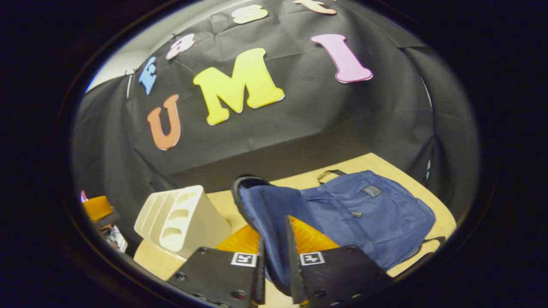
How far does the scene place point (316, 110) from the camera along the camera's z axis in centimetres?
47.9

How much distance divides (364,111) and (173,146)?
0.94m

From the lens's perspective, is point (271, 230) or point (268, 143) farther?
point (268, 143)

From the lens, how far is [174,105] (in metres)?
0.51

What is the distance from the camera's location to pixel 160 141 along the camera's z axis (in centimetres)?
59.8

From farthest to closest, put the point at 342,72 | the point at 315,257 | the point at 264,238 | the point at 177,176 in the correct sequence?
1. the point at 177,176
2. the point at 342,72
3. the point at 264,238
4. the point at 315,257

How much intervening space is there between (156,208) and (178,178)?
431 millimetres

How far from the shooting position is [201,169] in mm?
648

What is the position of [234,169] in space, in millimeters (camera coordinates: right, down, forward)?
(-172, 12, 627)

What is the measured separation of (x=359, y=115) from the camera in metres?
0.47

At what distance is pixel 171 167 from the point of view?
0.66m

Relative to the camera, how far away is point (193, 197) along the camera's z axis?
0.32m

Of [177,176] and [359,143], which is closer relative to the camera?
[359,143]

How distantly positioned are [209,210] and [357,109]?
66.8 cm

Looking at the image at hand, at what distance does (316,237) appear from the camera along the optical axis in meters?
0.09

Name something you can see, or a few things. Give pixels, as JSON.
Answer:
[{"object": "schoolbag", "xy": [368, 213]}]

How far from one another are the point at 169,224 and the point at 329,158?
0.63 metres

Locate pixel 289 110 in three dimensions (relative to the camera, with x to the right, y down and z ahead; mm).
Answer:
(65, -242, 493)
